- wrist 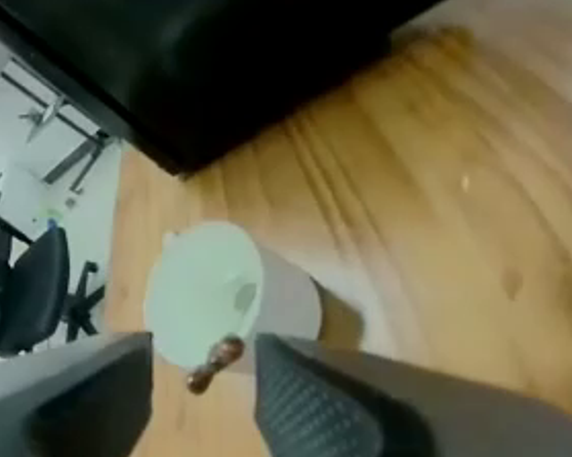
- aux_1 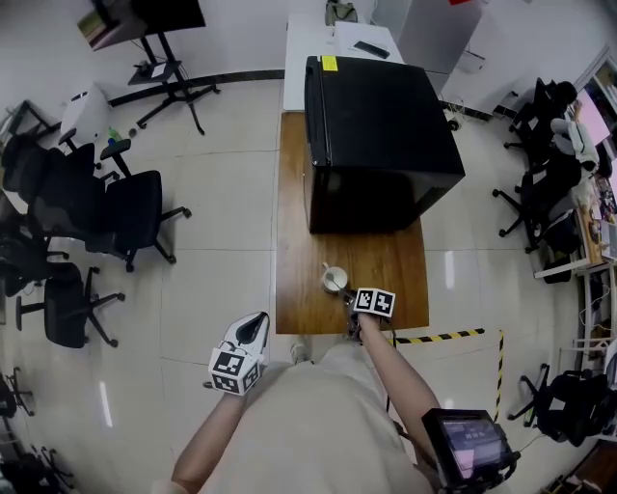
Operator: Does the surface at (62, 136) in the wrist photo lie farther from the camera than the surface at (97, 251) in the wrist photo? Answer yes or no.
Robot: yes
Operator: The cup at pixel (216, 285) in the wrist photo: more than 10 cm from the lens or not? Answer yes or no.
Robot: yes
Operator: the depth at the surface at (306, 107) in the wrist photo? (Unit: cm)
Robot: 30.8
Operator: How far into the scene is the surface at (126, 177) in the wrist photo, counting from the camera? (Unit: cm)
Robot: 40.7
